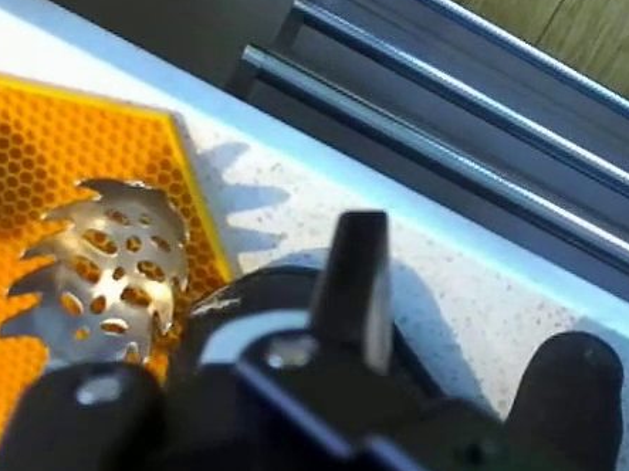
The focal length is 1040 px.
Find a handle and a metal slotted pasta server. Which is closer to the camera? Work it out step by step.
Handle: at (327, 97), depth: about 47.3 cm
Metal slotted pasta server: at (105, 288), depth: about 38.0 cm
Comparison: 38.0 < 47.3
Closer: metal slotted pasta server
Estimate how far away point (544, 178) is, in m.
0.605
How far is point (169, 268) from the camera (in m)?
0.383
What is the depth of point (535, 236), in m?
0.482
